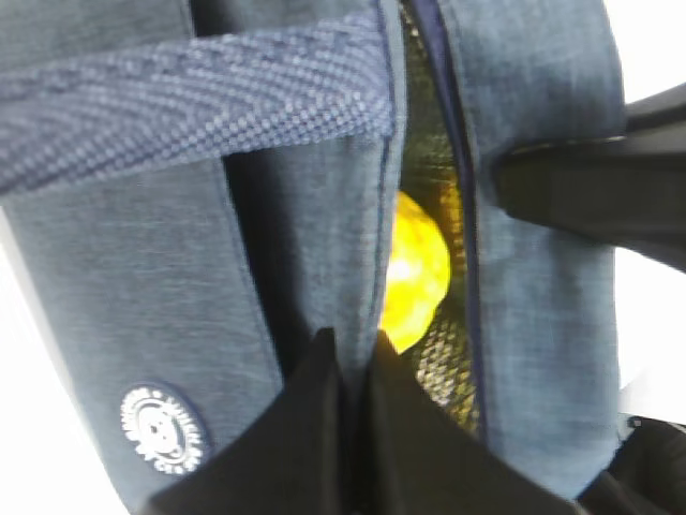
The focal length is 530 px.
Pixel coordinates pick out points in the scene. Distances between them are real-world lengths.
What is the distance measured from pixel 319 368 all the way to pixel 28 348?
0.662 ft

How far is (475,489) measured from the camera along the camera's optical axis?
0.203ft

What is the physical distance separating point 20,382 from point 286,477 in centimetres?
22.6

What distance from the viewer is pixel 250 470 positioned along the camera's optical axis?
6.5 cm

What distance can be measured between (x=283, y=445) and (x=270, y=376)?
0.239ft

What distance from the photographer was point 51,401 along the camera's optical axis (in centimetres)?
24.6

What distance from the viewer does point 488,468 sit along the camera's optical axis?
0.069 meters

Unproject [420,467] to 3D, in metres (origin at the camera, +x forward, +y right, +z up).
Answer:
(0.069, 0.010, -0.030)

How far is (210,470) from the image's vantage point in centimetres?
6.6

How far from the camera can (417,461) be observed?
0.071 meters

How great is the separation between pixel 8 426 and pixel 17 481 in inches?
0.99

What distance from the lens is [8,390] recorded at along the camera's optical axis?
0.771 ft

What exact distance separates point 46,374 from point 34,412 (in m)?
0.017

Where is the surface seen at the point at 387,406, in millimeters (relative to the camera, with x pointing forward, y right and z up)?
(86, 7, -27)

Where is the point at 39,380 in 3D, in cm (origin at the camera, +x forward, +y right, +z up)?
(24.3, -13.9, -6.4)

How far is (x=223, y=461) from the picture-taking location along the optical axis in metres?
0.069

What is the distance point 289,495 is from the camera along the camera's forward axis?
0.194 ft
